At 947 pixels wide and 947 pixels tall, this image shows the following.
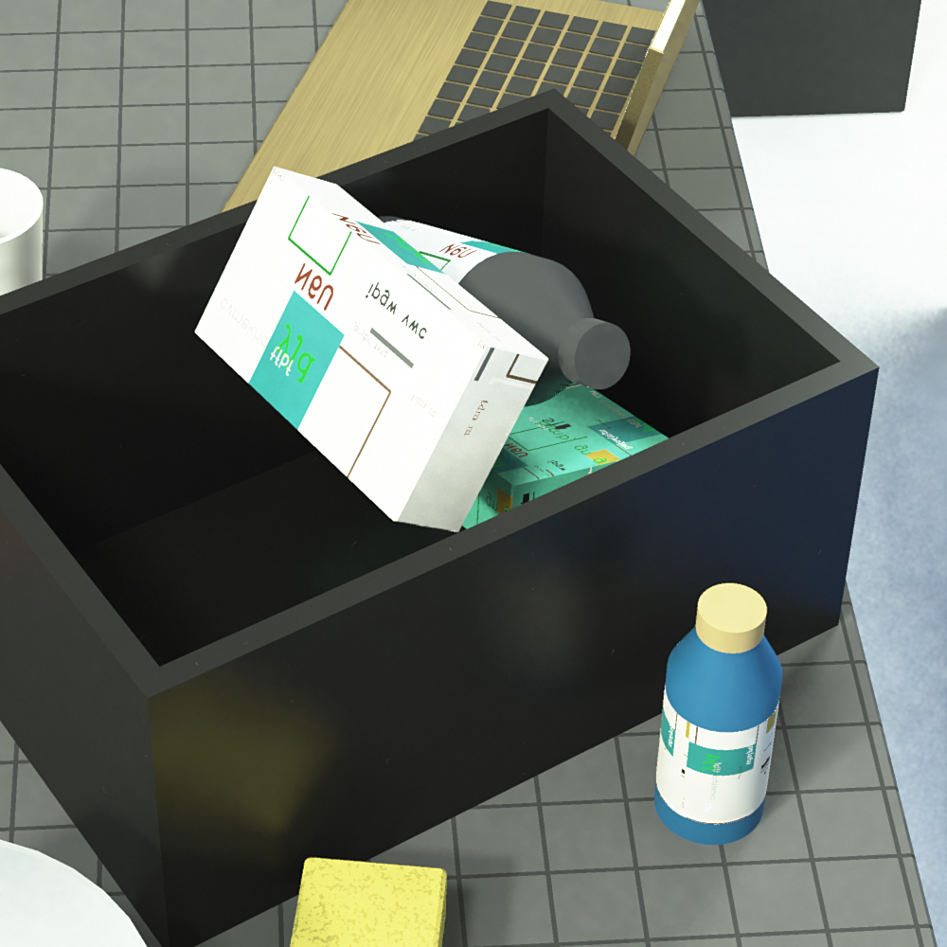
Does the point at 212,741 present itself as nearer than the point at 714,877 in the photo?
Yes

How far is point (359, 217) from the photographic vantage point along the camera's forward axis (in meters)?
1.285

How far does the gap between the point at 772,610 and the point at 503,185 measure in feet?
0.870

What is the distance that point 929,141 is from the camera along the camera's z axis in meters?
2.707

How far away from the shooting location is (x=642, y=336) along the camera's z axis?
1.408m

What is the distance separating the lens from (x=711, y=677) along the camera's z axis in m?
1.204

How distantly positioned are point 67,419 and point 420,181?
0.213 metres

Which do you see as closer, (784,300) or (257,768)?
(257,768)

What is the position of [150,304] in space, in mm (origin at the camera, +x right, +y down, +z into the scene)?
(-156, -81, 1324)

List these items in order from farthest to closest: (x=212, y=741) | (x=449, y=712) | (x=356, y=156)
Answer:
1. (x=356, y=156)
2. (x=449, y=712)
3. (x=212, y=741)

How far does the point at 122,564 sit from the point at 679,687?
1.065ft

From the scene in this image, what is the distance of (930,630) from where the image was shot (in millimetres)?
2217

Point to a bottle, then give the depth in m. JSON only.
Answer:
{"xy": [719, 721], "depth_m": 1.211}

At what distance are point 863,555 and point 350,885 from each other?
45.23 inches

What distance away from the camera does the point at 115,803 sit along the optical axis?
3.931ft

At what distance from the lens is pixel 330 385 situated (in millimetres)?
1248

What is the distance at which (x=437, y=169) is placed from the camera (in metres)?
1.382

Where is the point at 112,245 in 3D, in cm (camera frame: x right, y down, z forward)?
(-20.8, -13.1, 158.5)
